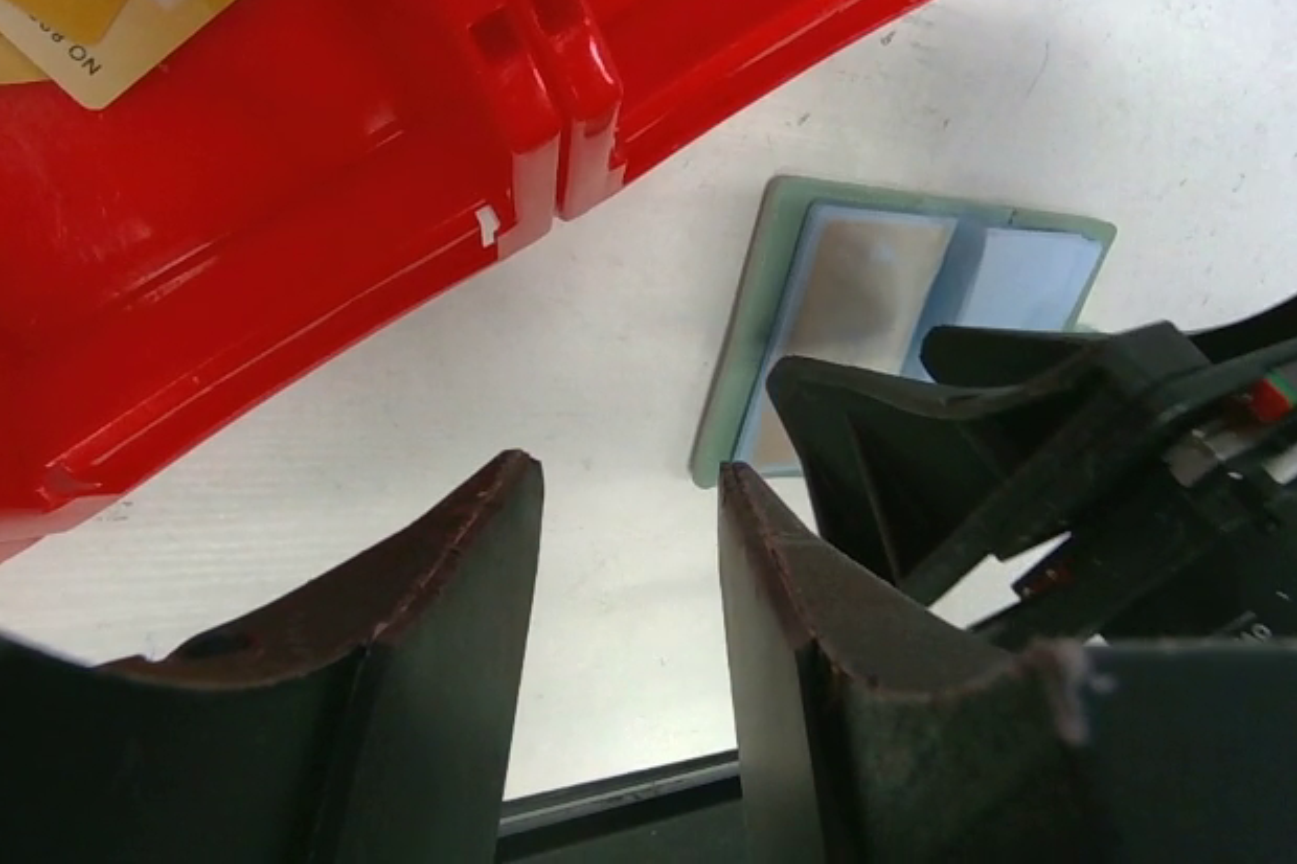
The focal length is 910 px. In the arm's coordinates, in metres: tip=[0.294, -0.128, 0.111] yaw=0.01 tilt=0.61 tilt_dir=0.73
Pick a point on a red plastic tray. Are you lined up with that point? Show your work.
Red plastic tray: pixel (65, 273)
Going straight down, the gripper lands at: (454, 268)
Gap right in the image: about -0.082 m
Gap up in the image: about 0.016 m
Image right, in the arm's axes = (cos(yaw), sin(yaw)) = (cos(0.01), sin(0.01)) = (1.000, 0.010)
Image up, in the arm's axes = (-sin(yaw), cos(yaw)) = (-0.010, 1.000)
Move = gap right * image right + gap up * image up = -0.082 * (1.000, 0.010) + 0.016 * (-0.010, 1.000) = (-0.082, 0.015) m
Target = tip + move = (0.294, -0.128) + (-0.082, 0.015) = (0.212, -0.113) m
Distance to move = sqrt((-0.082)^2 + 0.015^2) = 0.083 m
Lined up (within 0.02 m)? 0.083 >= 0.02, so no
